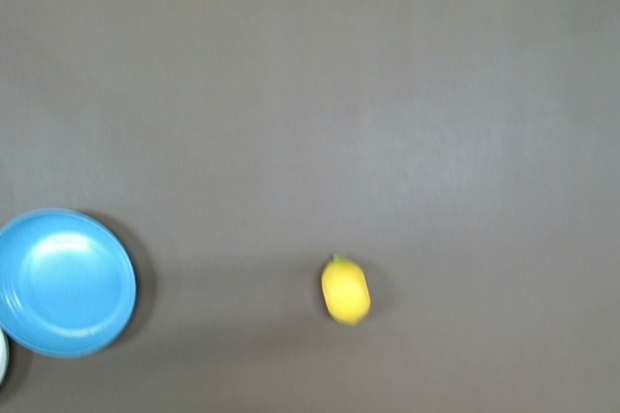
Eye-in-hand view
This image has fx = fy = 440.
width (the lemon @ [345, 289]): 6.1cm
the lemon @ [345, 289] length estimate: 9.1cm
